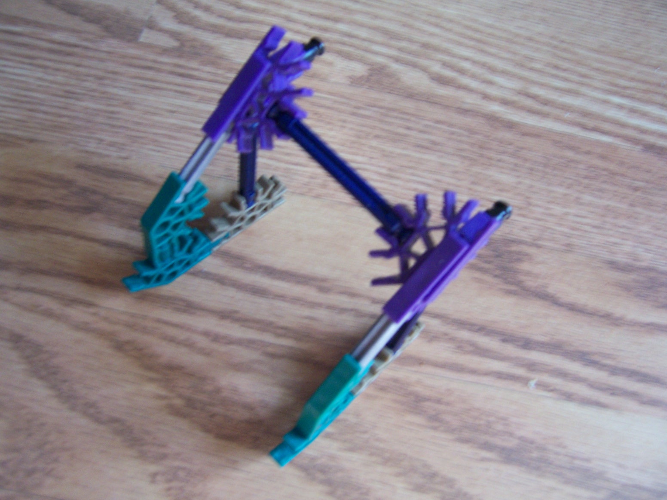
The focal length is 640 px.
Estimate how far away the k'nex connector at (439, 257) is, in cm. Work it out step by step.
Endpoints: (499, 201), (398, 323)
Physical size: about 4.3 cm
Apparent size = sqrt((499 - 398)^2 + (323 - 201)^2) = 158 px
Distance from the camera = focal length * physical size / apparent size = 640 * 4.3 / 158 = 17.4 cm
